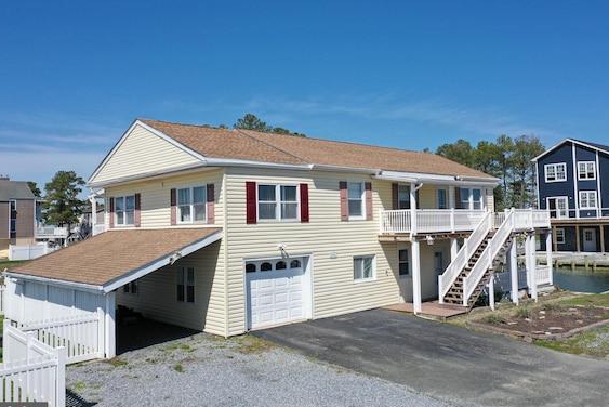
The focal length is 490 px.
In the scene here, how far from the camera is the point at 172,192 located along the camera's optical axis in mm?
18052

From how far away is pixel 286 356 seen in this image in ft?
42.5

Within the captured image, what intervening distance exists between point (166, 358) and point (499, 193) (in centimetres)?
7103

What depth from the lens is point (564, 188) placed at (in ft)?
154

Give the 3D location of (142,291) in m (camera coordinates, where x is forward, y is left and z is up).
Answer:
(19.22, 6.21, -3.38)

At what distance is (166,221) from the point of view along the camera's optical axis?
18344 mm

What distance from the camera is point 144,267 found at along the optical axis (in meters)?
13.8

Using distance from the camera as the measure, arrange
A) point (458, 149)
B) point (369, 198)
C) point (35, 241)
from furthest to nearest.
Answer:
point (458, 149)
point (35, 241)
point (369, 198)

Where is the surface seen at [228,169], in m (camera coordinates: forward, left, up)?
(15.53, 2.36, 1.07)

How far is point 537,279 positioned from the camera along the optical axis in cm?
2331

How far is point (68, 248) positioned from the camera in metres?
20.7

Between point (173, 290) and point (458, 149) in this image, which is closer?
point (173, 290)

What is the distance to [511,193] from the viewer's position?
75.4 meters

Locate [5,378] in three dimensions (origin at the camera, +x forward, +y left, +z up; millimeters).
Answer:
(8643, 5087, -2977)

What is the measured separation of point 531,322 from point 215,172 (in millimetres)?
11513

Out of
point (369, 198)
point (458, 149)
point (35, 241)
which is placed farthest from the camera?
point (458, 149)

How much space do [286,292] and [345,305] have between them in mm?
2680

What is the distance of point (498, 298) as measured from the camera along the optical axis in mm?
20571

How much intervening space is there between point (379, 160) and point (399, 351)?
10593mm

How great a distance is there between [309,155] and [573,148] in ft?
122

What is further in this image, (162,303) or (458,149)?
(458,149)

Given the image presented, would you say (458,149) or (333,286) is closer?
(333,286)

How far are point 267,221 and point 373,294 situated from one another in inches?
228
